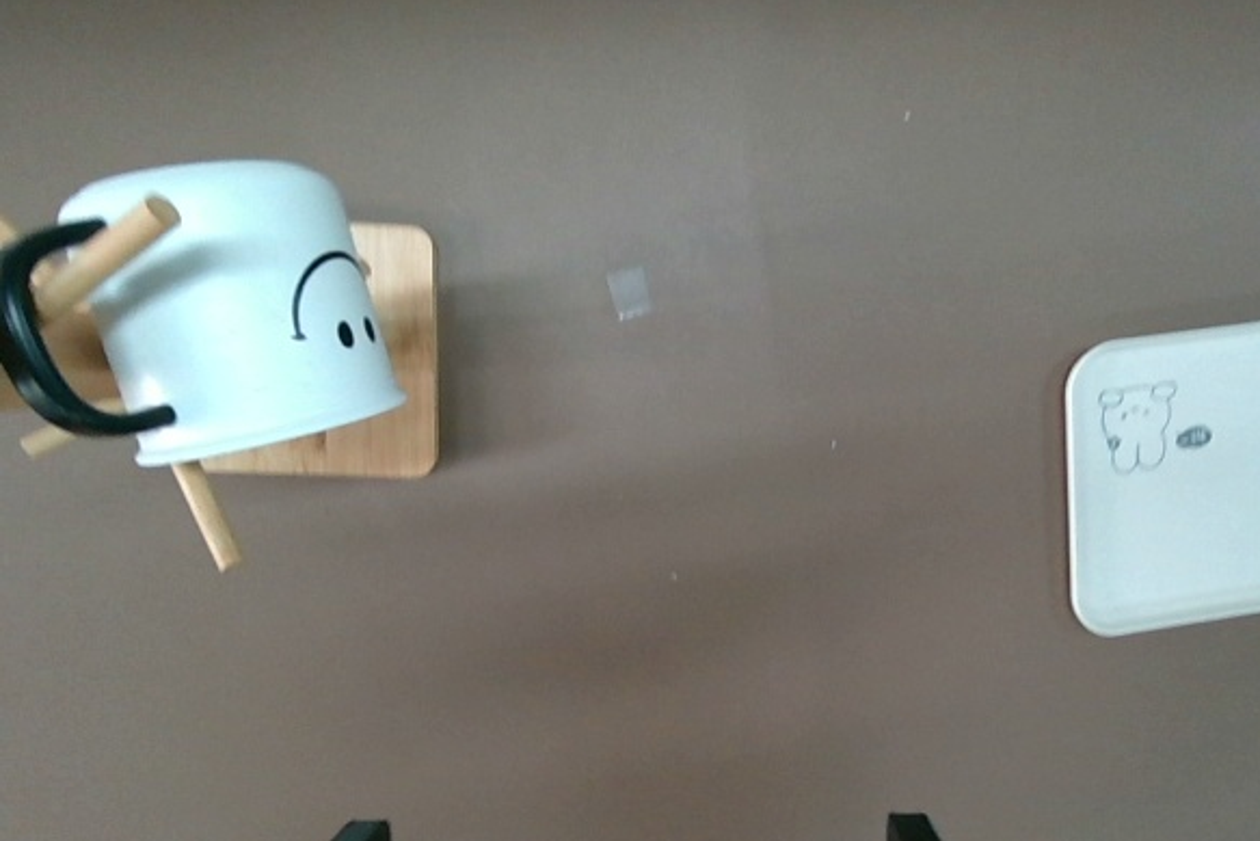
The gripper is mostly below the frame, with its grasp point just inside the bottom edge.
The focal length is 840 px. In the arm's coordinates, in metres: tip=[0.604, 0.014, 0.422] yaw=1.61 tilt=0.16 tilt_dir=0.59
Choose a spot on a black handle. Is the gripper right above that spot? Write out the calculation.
Black handle: at (27, 359)
Where the gripper would land: (631, 473)
Offset right in the picture ≈ -0.170 m
Offset up in the picture ≈ 0.093 m
Picture right, in the arm's axes = (cos(yaw), sin(yaw)) = (cos(1.61), sin(1.61)) = (-0.039, 0.999)
Picture up, in the arm's axes = (-sin(yaw), cos(yaw)) = (-0.999, -0.039)
Move = offset right × picture right + offset up × picture up = -0.170 × (-0.039, 0.999) + 0.093 × (-0.999, -0.039) = (-0.086, -0.173) m
Goal = tip + move = (0.604, 0.014) + (-0.086, -0.173) = (0.518, -0.159) m
Length of the move = √((-0.086)² + (-0.173)²) = 0.193 m
Lined up (within 0.02 m)? 0.193 ≥ 0.02, so no
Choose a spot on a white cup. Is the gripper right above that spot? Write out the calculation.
White cup: at (243, 325)
Where the gripper would land: (631, 473)
Offset right in the picture ≈ -0.124 m
Offset up in the picture ≈ 0.101 m
Picture right, in the arm's axes = (cos(yaw), sin(yaw)) = (cos(1.61), sin(1.61)) = (-0.039, 0.999)
Picture up, in the arm's axes = (-sin(yaw), cos(yaw)) = (-0.999, -0.039)
Move = offset right × picture right + offset up × picture up = -0.124 × (-0.039, 0.999) + 0.101 × (-0.999, -0.039) = (-0.096, -0.128) m
Goal = tip + move = (0.604, 0.014) + (-0.096, -0.128) = (0.508, -0.114) m
Length of the move = √((-0.096)² + (-0.128)²) = 0.160 m
Lined up (within 0.02 m)? 0.160 ≥ 0.02, so no
